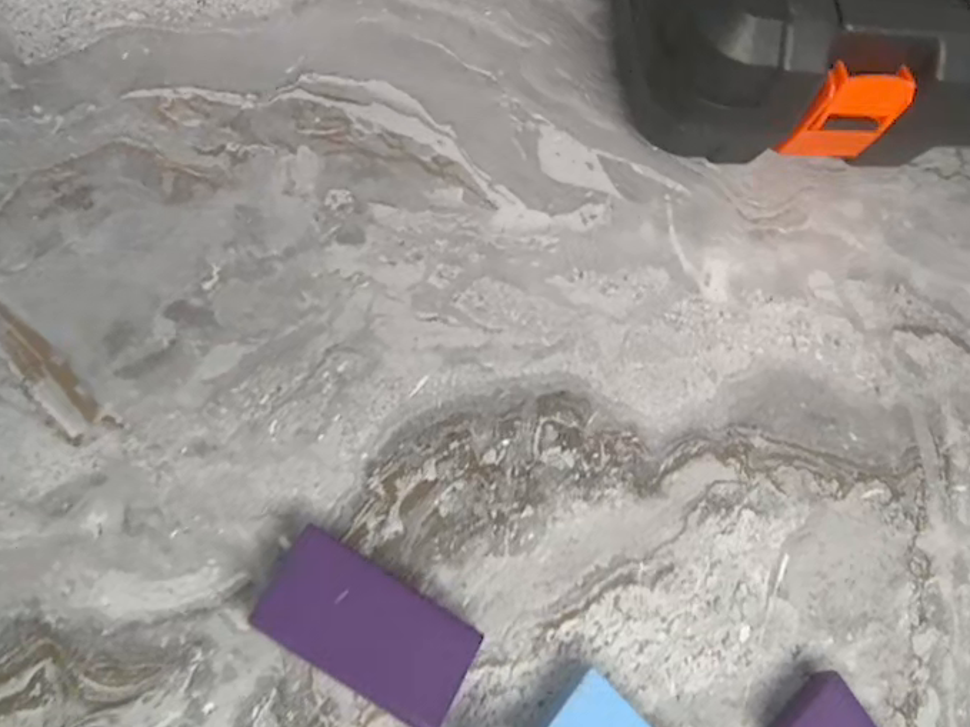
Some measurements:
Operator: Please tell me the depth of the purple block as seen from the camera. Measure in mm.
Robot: Approx. 268 mm.
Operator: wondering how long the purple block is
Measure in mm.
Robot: Approx. 61 mm.
